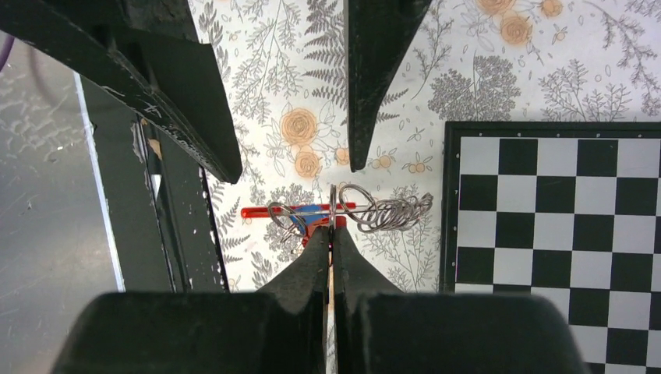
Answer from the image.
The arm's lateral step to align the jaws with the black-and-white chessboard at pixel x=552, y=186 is 8.2 in right.
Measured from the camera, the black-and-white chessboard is 12.5 in away.
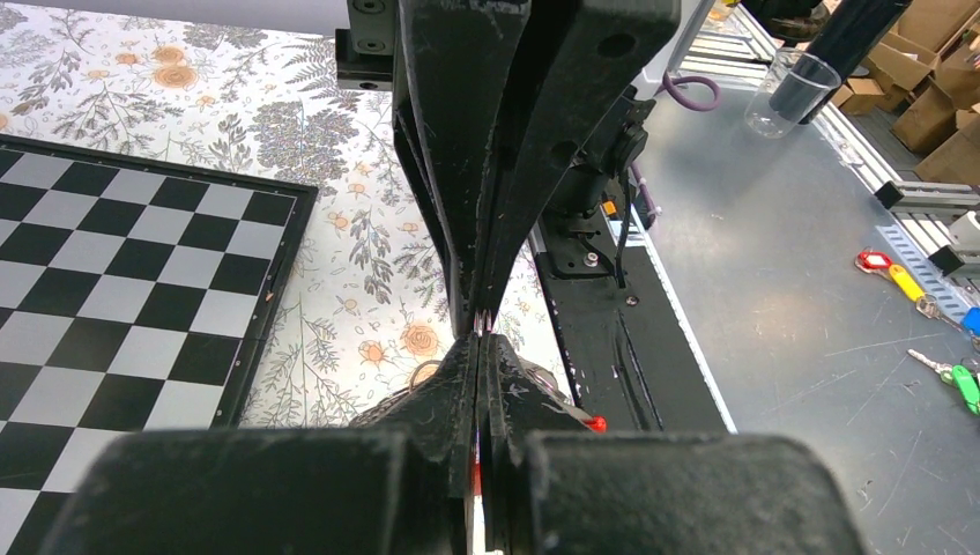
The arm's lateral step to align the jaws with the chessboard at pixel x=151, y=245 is 10.1 in left.
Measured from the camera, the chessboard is 14.7 in away.
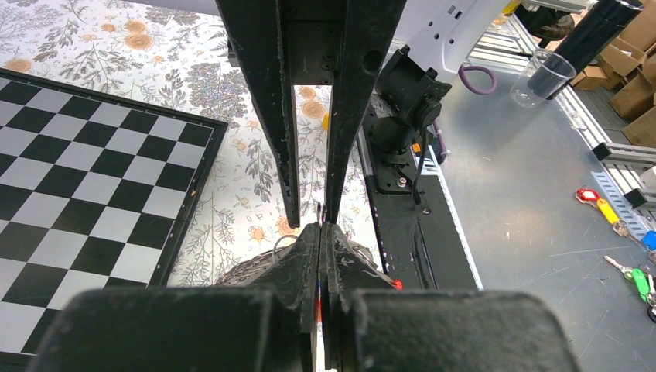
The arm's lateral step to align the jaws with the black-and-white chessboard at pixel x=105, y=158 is 10.1 in left.
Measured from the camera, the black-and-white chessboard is 14.9 in away.
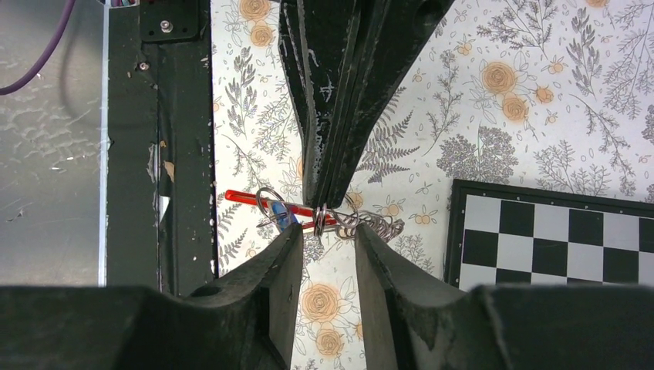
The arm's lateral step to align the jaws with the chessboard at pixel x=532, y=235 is 8.2 in right.
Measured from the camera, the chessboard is 13.4 in away.
